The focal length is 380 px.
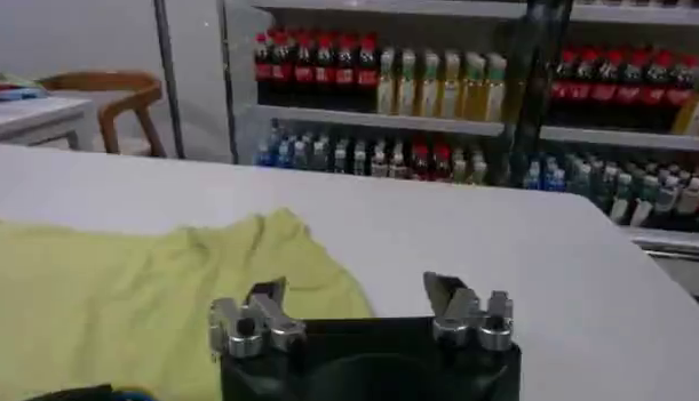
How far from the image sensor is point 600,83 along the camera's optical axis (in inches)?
46.72

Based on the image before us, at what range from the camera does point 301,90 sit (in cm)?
134.9

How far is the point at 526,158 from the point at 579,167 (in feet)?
0.839

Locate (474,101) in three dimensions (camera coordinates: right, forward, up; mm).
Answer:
(416, 1266, 331)

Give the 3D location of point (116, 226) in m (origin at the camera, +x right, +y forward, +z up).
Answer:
(-0.290, 0.466, -0.033)

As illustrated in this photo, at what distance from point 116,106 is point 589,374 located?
5.071 feet

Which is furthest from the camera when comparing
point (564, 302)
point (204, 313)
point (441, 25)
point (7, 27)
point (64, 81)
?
point (7, 27)

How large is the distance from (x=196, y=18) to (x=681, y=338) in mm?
2075

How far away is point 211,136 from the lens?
2.083 metres

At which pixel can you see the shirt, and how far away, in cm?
[127,291], 36.0 cm

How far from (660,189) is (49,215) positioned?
1640mm

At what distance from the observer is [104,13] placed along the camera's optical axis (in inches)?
74.63

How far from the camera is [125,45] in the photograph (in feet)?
6.388

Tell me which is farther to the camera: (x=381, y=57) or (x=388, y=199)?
(x=381, y=57)

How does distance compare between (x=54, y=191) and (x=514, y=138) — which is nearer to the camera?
(x=54, y=191)

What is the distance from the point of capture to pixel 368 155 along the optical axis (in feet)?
4.669

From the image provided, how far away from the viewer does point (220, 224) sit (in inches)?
18.94

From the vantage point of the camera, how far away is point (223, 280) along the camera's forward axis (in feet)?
1.252
